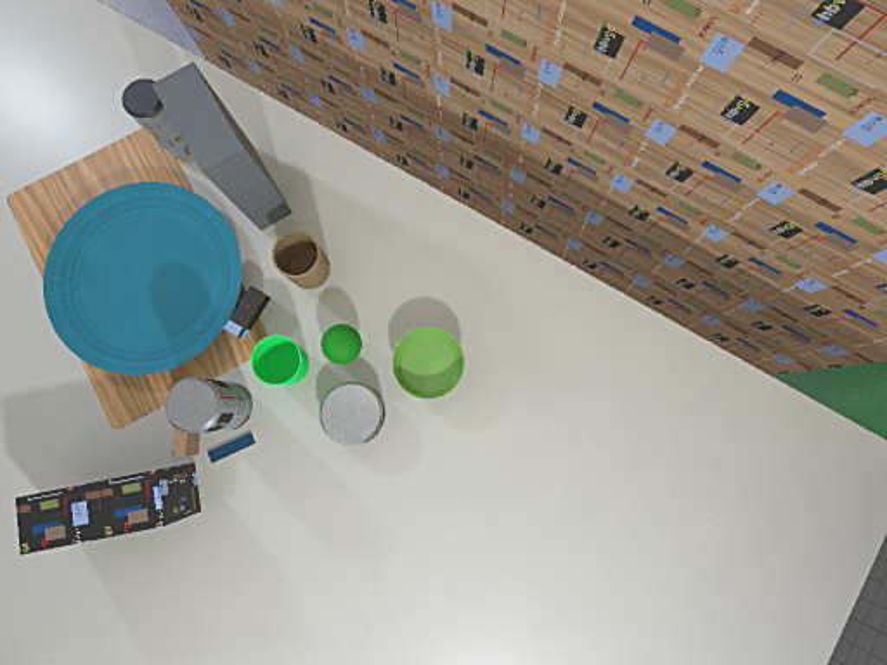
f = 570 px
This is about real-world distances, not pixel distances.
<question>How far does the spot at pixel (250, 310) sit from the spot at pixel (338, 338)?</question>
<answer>approx. 13cm</answer>
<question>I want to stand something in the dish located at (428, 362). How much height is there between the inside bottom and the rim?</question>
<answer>approx. 3cm</answer>
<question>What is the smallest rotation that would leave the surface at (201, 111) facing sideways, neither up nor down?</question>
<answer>approx. 90 degrees</answer>
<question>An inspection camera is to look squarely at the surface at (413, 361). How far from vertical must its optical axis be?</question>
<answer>approx. 1 degree</answer>
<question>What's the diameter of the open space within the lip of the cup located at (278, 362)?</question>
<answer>approx. 6cm</answer>
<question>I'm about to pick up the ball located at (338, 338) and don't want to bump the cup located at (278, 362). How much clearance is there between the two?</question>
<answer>approx. 2cm</answer>
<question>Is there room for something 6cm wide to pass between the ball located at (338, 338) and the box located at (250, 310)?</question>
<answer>yes</answer>
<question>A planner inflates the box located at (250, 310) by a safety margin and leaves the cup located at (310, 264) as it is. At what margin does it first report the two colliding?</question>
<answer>approx. 4cm</answer>
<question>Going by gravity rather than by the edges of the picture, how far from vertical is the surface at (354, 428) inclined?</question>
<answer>approx. 90 degrees</answer>
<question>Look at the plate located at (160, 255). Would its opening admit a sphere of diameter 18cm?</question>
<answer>yes</answer>
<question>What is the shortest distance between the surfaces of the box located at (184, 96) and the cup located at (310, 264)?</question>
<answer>approx. 5cm</answer>
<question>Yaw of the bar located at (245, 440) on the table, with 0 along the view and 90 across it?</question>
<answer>approx. 66 degrees</answer>
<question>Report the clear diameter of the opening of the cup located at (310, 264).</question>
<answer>approx. 6cm</answer>
